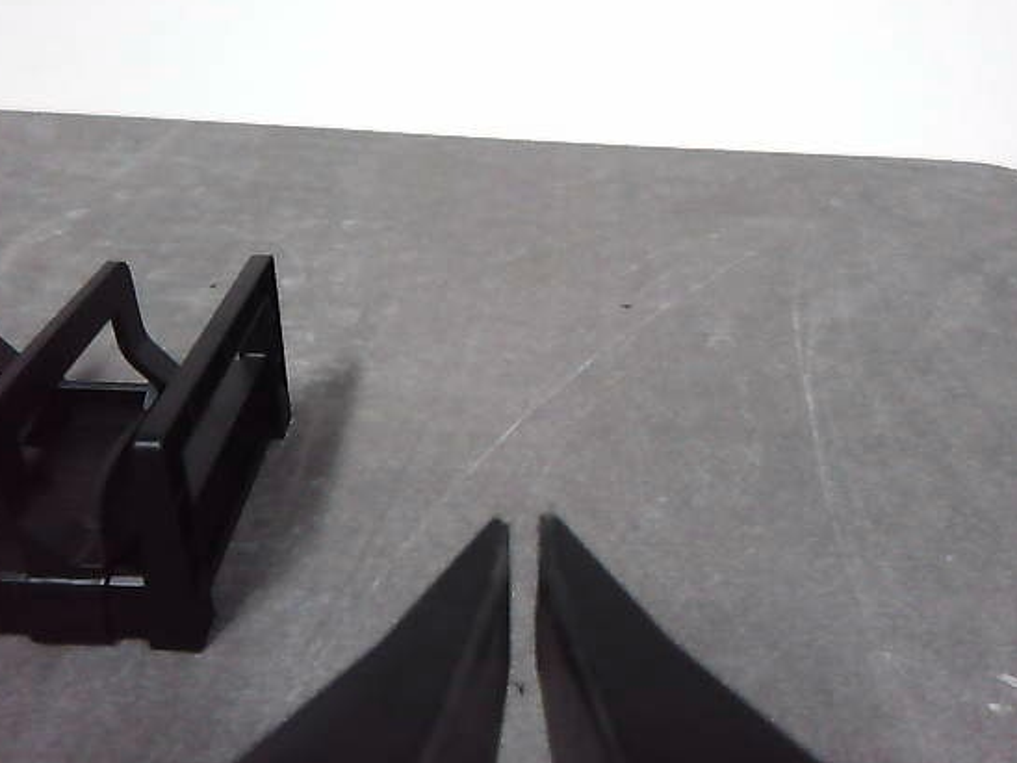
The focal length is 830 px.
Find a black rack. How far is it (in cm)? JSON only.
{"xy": [21, 509], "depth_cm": 23.7}
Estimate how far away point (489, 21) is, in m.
0.665
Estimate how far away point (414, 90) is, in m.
0.694
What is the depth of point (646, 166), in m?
0.675
